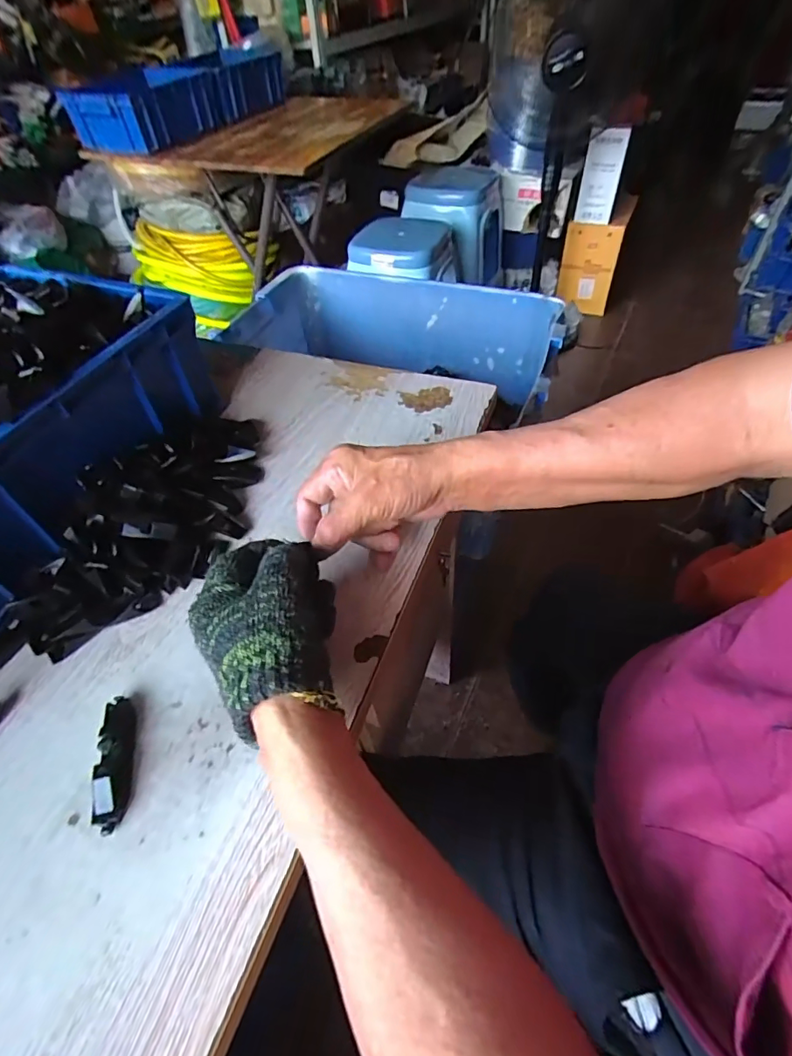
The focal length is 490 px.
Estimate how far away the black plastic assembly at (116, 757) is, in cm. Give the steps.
Opposite edges: (118, 696), (106, 836)
Real span ≈ 9.0 cm
Span in pixels = √((118 − 106)² + (836 − 696)²) = 141 px
Distance = focal length × real span ÷ span in pixels = 490 × 9.0 ÷ 141 = 31.3 cm
